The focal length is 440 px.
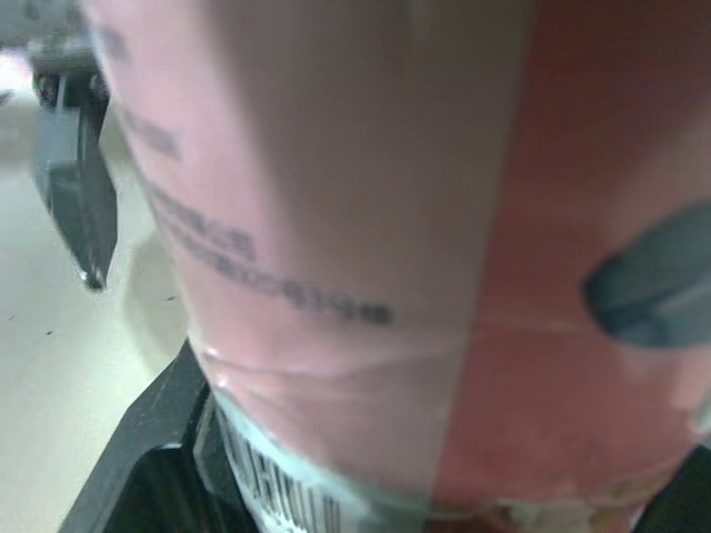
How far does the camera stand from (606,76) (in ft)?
0.156

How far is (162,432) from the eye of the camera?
6.1 cm

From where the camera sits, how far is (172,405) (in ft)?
0.211

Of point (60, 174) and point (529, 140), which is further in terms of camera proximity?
point (60, 174)

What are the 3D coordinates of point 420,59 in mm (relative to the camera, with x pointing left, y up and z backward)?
(-7, 22, -47)

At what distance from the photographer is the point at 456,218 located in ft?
0.179

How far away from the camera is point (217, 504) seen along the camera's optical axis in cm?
6.2

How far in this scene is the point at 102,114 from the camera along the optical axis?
0.142m

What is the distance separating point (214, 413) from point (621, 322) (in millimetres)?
57

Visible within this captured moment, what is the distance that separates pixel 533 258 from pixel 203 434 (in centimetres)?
5.2

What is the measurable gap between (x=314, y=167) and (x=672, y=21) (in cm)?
4.0

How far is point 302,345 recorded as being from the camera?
0.058 metres

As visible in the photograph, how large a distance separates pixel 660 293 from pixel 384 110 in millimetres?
38

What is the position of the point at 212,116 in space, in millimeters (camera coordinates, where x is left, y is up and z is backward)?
(18, 19, -55)

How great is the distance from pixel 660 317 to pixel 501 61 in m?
0.034

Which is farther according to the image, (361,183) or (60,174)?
(60,174)

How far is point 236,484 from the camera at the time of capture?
0.206 feet

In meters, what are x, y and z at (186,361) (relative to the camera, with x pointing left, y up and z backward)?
(0.028, -0.016, -0.072)

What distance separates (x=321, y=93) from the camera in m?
0.048
